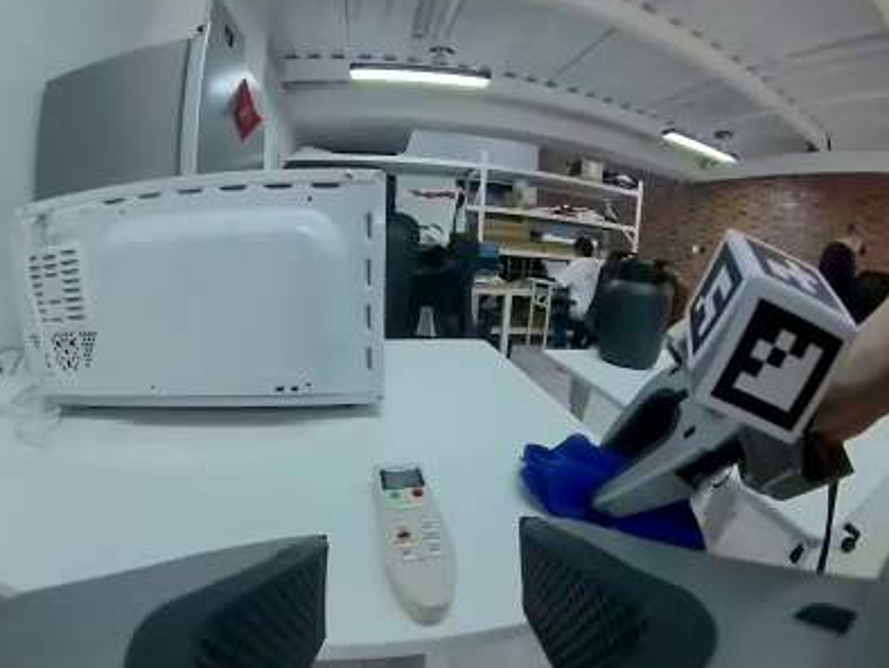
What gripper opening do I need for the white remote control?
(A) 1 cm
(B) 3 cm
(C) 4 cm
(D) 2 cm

C

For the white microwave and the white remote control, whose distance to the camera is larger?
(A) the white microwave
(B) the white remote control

A

